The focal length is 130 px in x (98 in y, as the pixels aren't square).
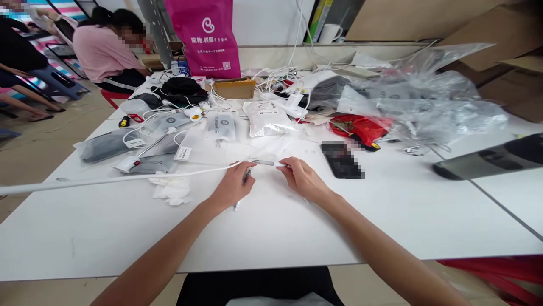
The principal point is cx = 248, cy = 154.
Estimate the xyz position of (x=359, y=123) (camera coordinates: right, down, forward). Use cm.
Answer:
(37.8, -14.1, 45.4)

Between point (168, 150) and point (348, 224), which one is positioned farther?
point (168, 150)

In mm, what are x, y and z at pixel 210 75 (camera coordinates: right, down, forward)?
(-219, -589, 752)

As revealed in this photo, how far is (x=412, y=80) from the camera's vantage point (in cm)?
49.1

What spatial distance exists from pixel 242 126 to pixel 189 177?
0.301 m

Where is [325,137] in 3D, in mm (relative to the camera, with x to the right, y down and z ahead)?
(286, -84, 499)

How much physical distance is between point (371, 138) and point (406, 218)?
11.87 inches

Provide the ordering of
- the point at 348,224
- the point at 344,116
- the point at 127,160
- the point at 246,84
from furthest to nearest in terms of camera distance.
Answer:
1. the point at 246,84
2. the point at 344,116
3. the point at 127,160
4. the point at 348,224

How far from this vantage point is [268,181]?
375 mm

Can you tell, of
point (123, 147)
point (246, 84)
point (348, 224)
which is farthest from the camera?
point (246, 84)

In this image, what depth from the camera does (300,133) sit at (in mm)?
503

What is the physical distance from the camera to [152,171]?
370 mm

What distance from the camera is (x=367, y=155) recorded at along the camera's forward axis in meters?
0.428

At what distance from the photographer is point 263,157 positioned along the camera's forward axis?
424mm

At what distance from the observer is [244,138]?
1.573ft

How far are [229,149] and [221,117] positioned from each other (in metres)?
0.166

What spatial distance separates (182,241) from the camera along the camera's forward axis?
26.7 cm

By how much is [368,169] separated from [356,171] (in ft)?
0.117

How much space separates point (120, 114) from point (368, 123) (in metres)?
0.963

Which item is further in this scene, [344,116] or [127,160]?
[344,116]

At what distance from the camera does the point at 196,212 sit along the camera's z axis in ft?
0.952

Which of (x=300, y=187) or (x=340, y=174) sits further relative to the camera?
(x=340, y=174)

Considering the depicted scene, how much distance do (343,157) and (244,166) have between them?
329 millimetres
